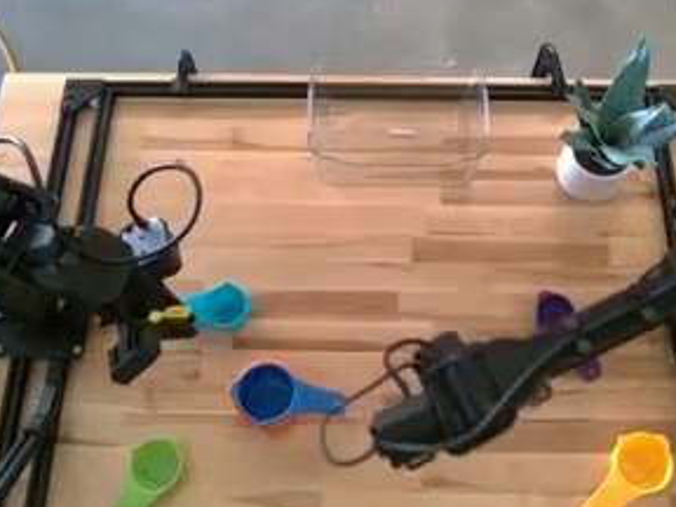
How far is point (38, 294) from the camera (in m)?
0.914
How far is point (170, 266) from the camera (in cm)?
70.6
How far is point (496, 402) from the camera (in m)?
0.640
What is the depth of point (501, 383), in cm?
64.5
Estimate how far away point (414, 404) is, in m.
0.716
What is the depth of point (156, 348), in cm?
68.2
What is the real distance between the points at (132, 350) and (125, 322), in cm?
4.9
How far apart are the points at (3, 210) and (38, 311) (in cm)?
32.8
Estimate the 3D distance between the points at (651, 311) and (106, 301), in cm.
49.4
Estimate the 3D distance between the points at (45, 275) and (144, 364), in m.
0.123
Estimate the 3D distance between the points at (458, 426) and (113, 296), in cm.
34.5
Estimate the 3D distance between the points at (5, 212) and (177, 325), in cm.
20.8
